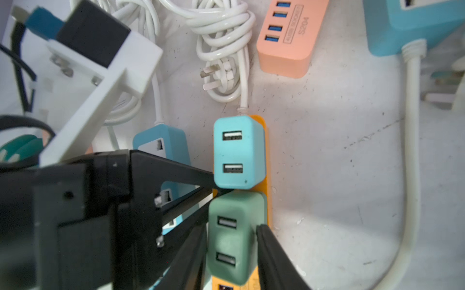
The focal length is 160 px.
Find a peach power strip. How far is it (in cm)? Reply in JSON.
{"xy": [293, 21], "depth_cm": 14.3}
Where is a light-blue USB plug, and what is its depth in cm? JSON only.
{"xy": [239, 156], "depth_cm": 9.7}
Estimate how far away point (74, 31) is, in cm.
9.0
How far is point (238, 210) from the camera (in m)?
0.09
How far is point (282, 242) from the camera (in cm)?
15.0
